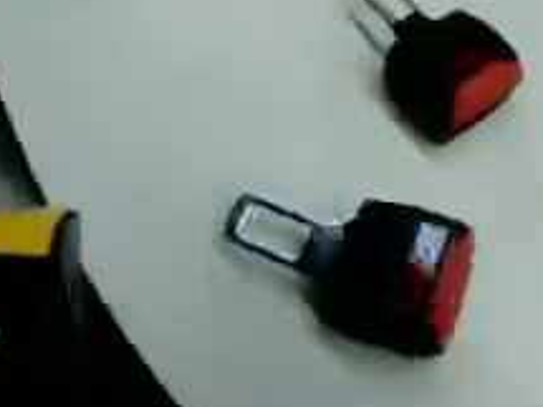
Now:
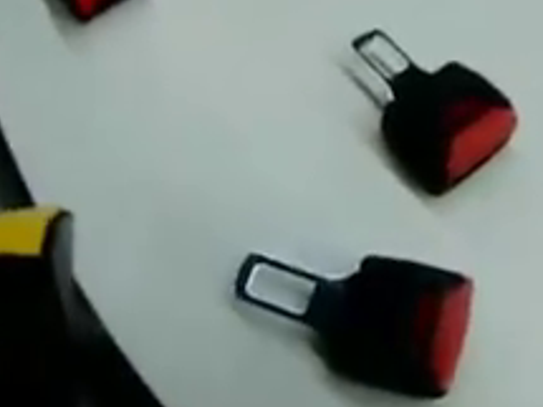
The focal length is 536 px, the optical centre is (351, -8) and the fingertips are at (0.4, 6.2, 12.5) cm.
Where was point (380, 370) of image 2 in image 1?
[374, 324]
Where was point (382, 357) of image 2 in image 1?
[377, 310]
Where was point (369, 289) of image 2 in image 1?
[366, 236]
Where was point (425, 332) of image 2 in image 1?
[424, 285]
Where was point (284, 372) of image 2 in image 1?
[273, 323]
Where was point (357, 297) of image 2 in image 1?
[353, 244]
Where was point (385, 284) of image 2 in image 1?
[382, 231]
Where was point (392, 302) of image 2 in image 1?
[391, 251]
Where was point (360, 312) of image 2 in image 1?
[356, 260]
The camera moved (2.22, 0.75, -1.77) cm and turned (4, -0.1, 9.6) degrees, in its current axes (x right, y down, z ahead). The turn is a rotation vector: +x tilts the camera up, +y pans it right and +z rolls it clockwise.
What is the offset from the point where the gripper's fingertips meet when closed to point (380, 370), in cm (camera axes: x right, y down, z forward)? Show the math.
Match in image 1: (374, 324)
Lens distortion: too large to triangulate
Depth by eye ~ 15.9 cm
Right of the camera ~ 1.1 cm
Down from the camera ~ 13.7 cm
Offset = (right, down, depth) - fingertips = (1.1, 13.7, 15.9) - (0.4, 6.2, 12.5) = (0.7, 7.5, 3.4) cm
Is that point where the fingertips would close? no
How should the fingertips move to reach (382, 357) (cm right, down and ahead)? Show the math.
Match in image 1: (377, 310)
Lens distortion: too large to triangulate
Depth by eye ~ 15.8 cm
Right of the camera ~ 1.1 cm
Down from the camera ~ 13.0 cm
Offset = (right, down, depth) - fingertips = (1.1, 13.0, 15.8) - (0.4, 6.2, 12.5) = (0.7, 6.8, 3.3) cm
Is that point where the fingertips would close? no
